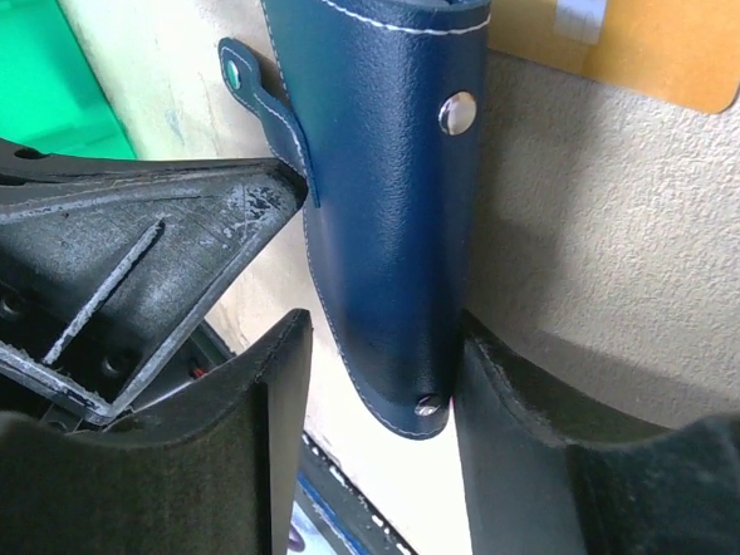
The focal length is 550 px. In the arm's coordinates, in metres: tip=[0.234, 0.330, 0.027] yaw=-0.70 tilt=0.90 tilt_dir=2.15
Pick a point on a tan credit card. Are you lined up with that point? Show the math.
Tan credit card: pixel (642, 20)
Spot straight below the gripper: (378, 318)
Gap right in the image ≈ 0.043 m
Gap up in the image ≈ 0.084 m
Image right, in the arm's axes = (cos(yaw), sin(yaw)) = (cos(-0.70), sin(-0.70)) = (0.765, -0.644)
Image up, in the arm's axes = (-sin(yaw), cos(yaw)) = (0.644, 0.765)
Move = gap right × image right + gap up × image up = 0.043 × (0.765, -0.644) + 0.084 × (0.644, 0.765) = (0.087, 0.037) m
Target = tip + move = (0.234, 0.330) + (0.087, 0.037) = (0.321, 0.367) m
Distance to move = √(0.087² + 0.037²) = 0.095 m
Lined up (within 0.02 m)? 0.095 ≥ 0.02, so no
